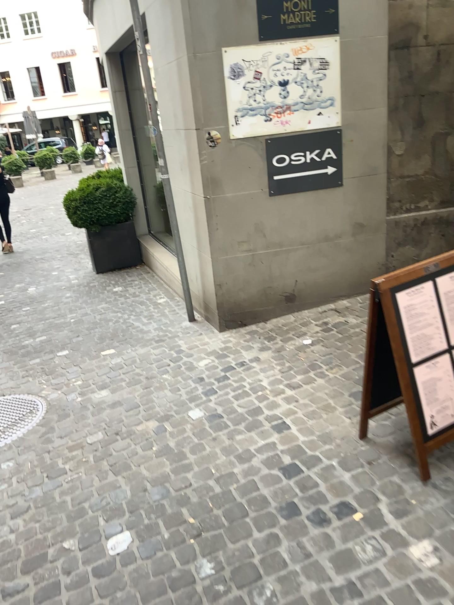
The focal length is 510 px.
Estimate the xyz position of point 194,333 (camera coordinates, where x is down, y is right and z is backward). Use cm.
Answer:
(30, -26, -403)

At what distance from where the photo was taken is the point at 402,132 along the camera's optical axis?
377 cm

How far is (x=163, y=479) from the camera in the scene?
2350mm

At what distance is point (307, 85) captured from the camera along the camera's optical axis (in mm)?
3467

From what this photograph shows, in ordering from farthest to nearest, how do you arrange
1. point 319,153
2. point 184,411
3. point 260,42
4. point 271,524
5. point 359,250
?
point 359,250 > point 319,153 > point 260,42 > point 184,411 > point 271,524

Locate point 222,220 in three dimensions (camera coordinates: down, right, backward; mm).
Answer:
(-558, -27, -3711)

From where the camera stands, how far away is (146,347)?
12.9 feet

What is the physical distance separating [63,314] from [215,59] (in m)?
2.85

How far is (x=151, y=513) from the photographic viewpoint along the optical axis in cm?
215

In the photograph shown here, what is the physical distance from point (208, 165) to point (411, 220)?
5.52ft

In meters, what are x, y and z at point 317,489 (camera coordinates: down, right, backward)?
(0.81, 0.38, -2.13)

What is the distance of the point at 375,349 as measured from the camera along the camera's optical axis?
2.19 meters

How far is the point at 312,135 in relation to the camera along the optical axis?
3588mm

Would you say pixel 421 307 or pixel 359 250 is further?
pixel 359 250

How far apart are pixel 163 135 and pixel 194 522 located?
3.15 meters

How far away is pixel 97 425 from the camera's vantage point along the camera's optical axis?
2932 millimetres

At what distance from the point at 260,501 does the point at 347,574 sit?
491 mm

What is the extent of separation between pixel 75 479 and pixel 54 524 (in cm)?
30

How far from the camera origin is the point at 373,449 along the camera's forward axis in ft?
7.56

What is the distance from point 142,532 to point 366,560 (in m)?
0.88

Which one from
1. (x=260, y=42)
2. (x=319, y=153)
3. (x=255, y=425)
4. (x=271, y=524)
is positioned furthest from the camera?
(x=319, y=153)

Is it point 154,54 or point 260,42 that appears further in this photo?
point 154,54

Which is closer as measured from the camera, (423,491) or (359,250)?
(423,491)
